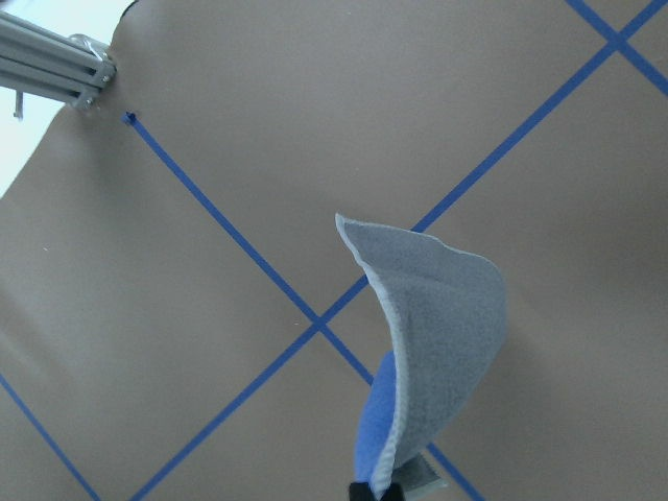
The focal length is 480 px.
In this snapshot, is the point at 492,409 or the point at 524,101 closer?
the point at 524,101

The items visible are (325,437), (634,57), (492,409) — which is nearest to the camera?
(634,57)

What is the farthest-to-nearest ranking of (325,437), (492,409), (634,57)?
1. (325,437)
2. (492,409)
3. (634,57)

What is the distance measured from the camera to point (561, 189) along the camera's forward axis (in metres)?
0.451

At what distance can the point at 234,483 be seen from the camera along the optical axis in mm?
571

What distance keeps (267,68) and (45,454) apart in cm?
58.1

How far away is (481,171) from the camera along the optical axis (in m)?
0.468

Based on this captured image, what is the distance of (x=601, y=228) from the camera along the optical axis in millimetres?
444

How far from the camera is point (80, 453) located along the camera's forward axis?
2.065 ft

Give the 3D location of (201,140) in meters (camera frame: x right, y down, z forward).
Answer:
(-0.150, -0.122, 0.544)

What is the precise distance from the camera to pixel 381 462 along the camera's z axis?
16.4cm

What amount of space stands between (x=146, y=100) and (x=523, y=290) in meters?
0.461

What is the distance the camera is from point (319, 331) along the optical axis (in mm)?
526

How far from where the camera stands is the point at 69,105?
58.2 cm

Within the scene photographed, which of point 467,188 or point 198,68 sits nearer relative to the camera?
point 467,188

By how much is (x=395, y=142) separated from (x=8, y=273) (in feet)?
1.743

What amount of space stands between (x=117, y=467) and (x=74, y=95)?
0.459 meters

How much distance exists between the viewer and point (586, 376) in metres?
0.459

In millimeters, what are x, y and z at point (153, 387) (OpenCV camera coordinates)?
(-222, 170, 590)

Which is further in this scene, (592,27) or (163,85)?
(163,85)

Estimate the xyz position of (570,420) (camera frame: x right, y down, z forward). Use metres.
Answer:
(0.227, 0.165, 0.466)

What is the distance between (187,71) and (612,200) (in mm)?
457

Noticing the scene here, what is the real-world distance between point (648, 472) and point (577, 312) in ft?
0.538
